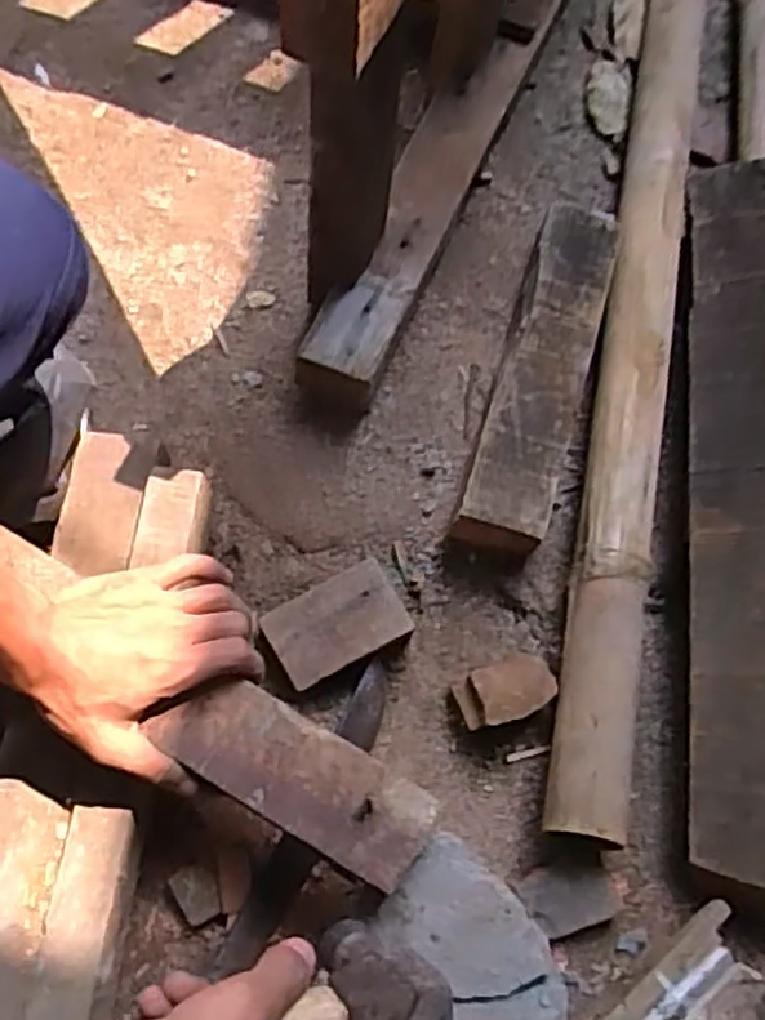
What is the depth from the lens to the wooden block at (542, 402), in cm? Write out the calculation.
Edge pixels: (595, 211), (491, 552)
Actual span parallel to the image plane ≈ 26.9 cm
Apparent span = √((595 - 491)² + (552 - 211)²) = 357 px
Focal length ≈ 880 px
Distance from the camera = focal length × actual span / apparent span = 880 × 26.9 / 357 = 66.3 cm
